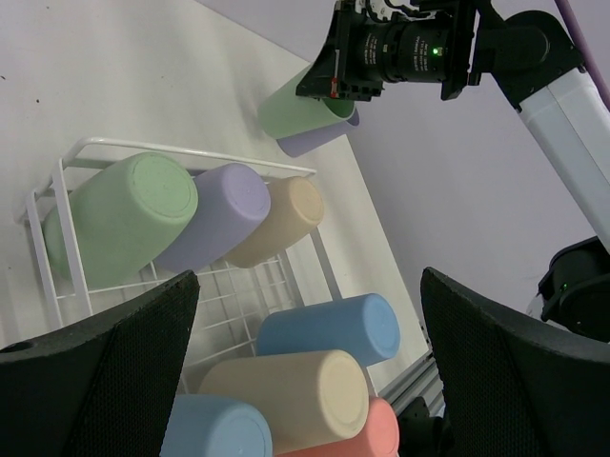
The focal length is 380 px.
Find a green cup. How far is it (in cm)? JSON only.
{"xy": [287, 114], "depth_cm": 51.8}
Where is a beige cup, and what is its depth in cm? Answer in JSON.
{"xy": [297, 205], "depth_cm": 35.0}
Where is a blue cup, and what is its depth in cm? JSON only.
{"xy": [358, 326], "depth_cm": 32.3}
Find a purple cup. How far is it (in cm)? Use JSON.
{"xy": [233, 207], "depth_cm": 28.6}
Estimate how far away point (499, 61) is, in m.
0.306
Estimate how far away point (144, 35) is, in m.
0.496
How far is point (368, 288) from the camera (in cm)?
68.6
